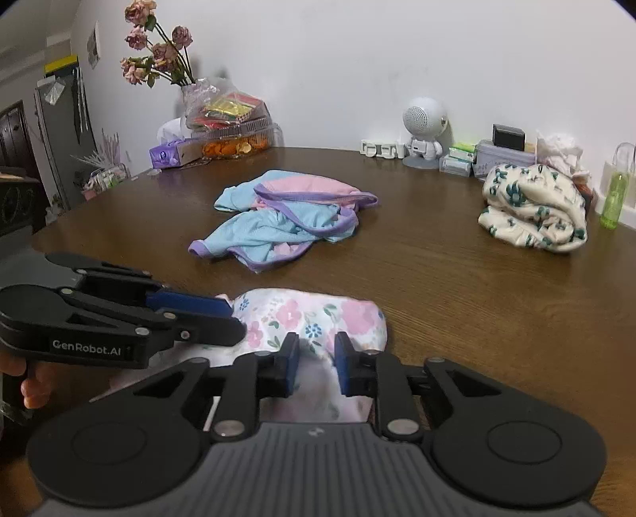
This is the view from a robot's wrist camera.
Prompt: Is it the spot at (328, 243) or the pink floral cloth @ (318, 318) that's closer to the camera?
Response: the pink floral cloth @ (318, 318)

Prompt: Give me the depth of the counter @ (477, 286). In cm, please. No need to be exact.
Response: about 23 cm

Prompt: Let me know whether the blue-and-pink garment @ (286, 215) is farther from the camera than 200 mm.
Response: yes

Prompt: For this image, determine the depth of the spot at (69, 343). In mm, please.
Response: about 91 mm

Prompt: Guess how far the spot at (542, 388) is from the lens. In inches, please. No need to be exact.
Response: about 6 in

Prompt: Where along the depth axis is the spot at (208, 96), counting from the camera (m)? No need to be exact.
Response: about 0.66 m

